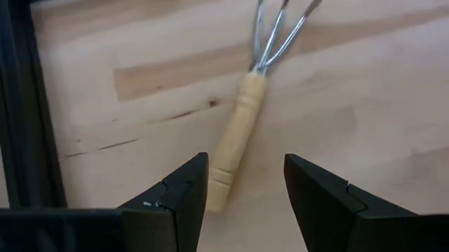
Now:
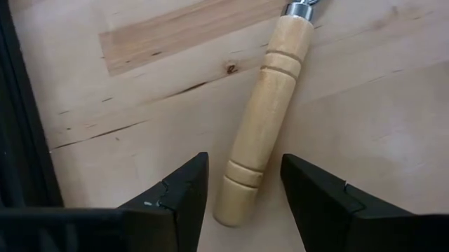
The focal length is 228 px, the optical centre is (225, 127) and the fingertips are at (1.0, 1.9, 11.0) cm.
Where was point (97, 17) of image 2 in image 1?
[113, 58]
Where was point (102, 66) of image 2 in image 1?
[113, 94]
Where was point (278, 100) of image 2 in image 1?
[245, 125]
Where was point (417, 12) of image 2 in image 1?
[328, 75]
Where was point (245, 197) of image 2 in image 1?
[220, 191]
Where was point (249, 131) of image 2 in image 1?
[225, 145]
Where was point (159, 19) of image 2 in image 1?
[162, 64]
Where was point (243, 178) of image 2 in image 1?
[219, 177]
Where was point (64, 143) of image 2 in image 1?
[73, 153]
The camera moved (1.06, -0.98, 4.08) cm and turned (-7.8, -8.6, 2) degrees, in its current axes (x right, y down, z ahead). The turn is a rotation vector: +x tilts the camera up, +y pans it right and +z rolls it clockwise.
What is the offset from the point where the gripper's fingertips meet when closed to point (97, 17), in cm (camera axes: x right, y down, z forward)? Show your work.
Match in image 1: (113, 58)
Lens distortion: small
Corrected for the turn = (113, 58) rotated by (7.8, 8.6, -2) degrees = (146, 31)
Disparity in x = 146 - 97 = 49 px
Pixels from centre = 146 - 225 = -79 px
Depth = (focal length * move right - pixels from centre * move ahead) / disparity = (228 * 1.06 - (-79) * 4.08) / 49 = (241.68 - (-322.32)) / 49 = 564 / 49 = 11.5 cm
Right of the camera = (x - centre x) * depth / focal length = (97 - 225) * 11.5 / 228 = -6.5 cm
Down from the camera = (y - centre y) * depth / focal length = (17 - 127) * 11.5 / 228 = -5.5 cm
Offset = (right, down, depth) - fingertips = (-6.5, -5.5, 11.5) - (1.0, 1.9, 11.0) = (-7.5, -7.4, 0.5) cm
Would the fingertips close on that exact spot? no
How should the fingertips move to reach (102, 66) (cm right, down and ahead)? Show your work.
Match in image 1: (113, 94)
Lens distortion: small
Corrected for the turn = (113, 94) rotated by (7.8, 8.6, -2) degrees = (149, 68)
Disparity in x = 149 - 102 = 47 px
Pixels from centre = 149 - 225 = -76 px
Depth = (focal length * move right - pixels from centre * move ahead) / disparity = (228 * 1.06 - (-76) * 4.08) / 47 = (241.68 - (-310.08)) / 47 = 551.76 / 47 = 11.7 cm
Right of the camera = (x - centre x) * depth / focal length = (102 - 225) * 11.7 / 228 = -6.3 cm
Down from the camera = (y - centre y) * depth / focal length = (66 - 127) * 11.7 / 228 = -3.1 cm
Offset = (right, down, depth) - fingertips = (-6.3, -3.1, 11.7) - (1.0, 1.9, 11.0) = (-7.3, -5.0, 0.7) cm
Would the fingertips close on that exact spot? no
